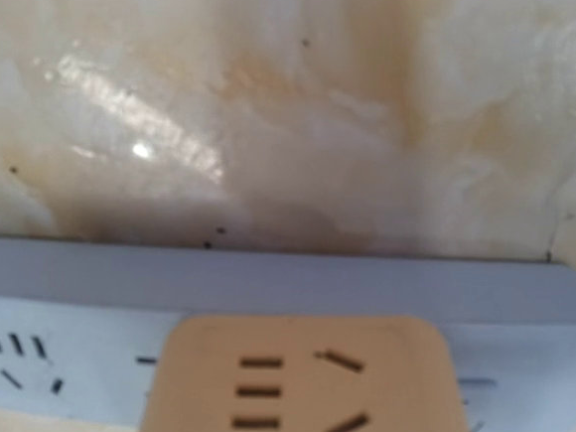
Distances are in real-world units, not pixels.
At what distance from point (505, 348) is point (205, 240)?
7.5cm

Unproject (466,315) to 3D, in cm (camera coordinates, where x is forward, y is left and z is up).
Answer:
(10.1, -3.7, -2.1)

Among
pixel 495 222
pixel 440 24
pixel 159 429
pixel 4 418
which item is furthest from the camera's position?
pixel 4 418

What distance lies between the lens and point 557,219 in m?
0.116

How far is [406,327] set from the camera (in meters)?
0.092

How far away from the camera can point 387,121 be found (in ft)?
0.350

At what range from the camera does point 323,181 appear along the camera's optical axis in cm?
11.5

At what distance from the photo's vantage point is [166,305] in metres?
0.103

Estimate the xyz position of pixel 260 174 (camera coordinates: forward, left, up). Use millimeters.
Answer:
(115, 6, 9)

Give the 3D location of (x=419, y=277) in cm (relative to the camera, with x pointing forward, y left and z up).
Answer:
(11.3, -3.0, -1.4)

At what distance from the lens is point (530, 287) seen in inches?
4.34

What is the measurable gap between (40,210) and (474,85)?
0.108 metres

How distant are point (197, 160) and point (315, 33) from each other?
0.039 metres

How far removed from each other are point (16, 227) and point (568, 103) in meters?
0.139

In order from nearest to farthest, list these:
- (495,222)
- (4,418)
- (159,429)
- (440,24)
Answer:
1. (159,429)
2. (440,24)
3. (495,222)
4. (4,418)

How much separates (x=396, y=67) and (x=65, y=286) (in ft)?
0.282

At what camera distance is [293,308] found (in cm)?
10.3

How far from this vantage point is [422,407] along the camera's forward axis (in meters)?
0.077

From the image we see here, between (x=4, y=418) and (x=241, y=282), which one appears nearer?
(x=241, y=282)

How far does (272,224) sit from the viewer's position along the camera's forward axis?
0.121 meters

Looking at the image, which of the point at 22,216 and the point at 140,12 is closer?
the point at 140,12

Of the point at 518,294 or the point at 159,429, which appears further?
the point at 518,294

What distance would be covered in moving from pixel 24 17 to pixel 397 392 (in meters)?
0.105
